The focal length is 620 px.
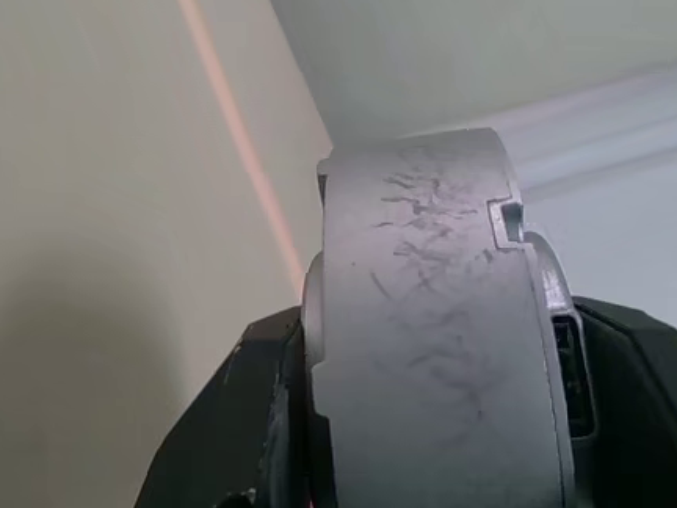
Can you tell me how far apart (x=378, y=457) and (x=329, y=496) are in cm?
1.0

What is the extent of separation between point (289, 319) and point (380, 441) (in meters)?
0.028

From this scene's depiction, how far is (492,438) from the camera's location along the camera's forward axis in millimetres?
69

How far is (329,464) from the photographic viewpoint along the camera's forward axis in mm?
75

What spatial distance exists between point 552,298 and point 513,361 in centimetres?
1.6

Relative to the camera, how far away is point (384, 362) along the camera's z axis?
7.3 centimetres

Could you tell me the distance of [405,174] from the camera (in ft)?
0.302

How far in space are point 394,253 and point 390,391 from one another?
1.9 centimetres

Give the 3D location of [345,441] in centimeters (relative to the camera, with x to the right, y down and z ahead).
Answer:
(0.1, 2.2, 7.1)

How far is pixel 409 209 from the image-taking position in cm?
8.7

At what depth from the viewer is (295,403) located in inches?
3.06

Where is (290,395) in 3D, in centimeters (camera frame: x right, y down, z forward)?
(-0.6, 1.8, 7.7)

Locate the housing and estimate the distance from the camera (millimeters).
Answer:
(438, 359), 72 millimeters

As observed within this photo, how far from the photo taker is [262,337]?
85 mm

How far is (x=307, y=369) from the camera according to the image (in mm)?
81
